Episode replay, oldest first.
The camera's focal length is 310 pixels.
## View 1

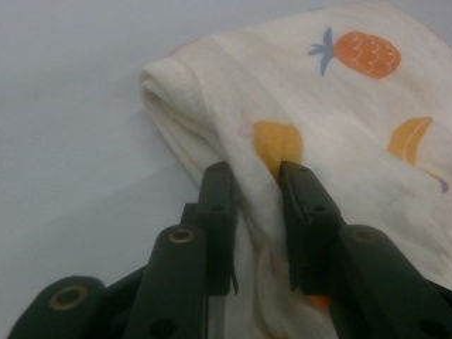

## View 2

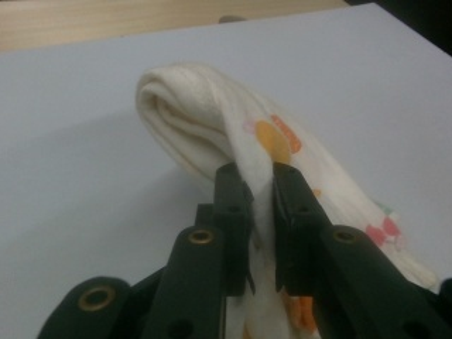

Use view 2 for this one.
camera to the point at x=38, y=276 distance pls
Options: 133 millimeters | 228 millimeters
133 millimeters
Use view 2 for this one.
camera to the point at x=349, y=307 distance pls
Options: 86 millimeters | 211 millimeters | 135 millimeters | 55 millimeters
55 millimeters
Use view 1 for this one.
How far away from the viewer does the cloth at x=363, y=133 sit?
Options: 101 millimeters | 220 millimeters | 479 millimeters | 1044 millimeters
101 millimeters
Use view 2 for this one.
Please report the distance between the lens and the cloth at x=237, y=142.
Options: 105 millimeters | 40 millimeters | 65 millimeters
105 millimeters
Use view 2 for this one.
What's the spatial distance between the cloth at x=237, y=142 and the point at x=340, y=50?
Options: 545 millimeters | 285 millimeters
285 millimeters
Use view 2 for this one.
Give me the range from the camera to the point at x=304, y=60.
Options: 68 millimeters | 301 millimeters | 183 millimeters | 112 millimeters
301 millimeters
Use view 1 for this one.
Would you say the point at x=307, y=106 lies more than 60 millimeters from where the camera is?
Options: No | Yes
Yes
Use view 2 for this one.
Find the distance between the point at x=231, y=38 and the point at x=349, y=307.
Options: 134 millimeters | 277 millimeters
277 millimeters
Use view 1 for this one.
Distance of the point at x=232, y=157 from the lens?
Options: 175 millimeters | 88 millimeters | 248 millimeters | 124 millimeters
88 millimeters
